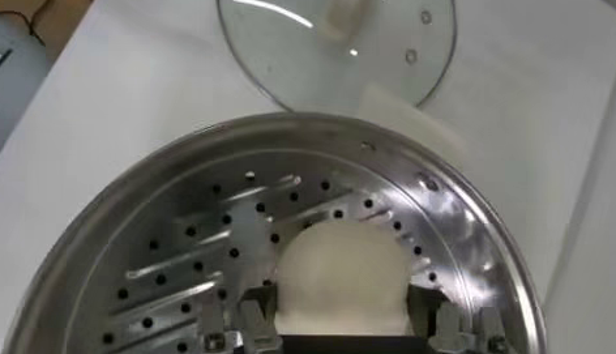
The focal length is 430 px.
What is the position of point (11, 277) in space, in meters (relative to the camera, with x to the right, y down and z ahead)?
(-0.269, 0.091, 0.394)

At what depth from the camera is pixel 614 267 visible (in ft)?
1.489

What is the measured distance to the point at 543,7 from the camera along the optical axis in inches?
22.51

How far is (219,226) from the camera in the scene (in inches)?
11.56

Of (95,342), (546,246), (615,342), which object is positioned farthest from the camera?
(546,246)

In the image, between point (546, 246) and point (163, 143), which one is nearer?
point (163, 143)

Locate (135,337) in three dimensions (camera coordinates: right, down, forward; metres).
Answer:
(-0.109, 0.101, 0.271)

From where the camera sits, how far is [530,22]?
1.847ft

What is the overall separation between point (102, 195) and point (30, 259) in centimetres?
24.4

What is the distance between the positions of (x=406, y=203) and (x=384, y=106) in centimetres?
21.7

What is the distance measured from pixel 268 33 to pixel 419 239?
0.961 feet

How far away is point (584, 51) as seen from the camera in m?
0.575

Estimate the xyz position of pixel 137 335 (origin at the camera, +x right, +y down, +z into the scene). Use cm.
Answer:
(-10.7, 10.0, 27.1)

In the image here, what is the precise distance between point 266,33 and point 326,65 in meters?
0.074

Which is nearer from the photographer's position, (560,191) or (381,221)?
(381,221)

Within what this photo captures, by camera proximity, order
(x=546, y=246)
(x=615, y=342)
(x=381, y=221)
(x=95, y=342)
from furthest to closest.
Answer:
(x=546, y=246) → (x=615, y=342) → (x=381, y=221) → (x=95, y=342)

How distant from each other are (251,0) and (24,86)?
2.120 feet

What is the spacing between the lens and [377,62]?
504 mm

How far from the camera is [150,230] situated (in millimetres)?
280

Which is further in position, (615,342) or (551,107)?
(551,107)

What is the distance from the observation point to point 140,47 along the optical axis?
451 millimetres

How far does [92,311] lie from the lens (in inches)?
10.29

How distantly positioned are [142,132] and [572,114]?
524 millimetres
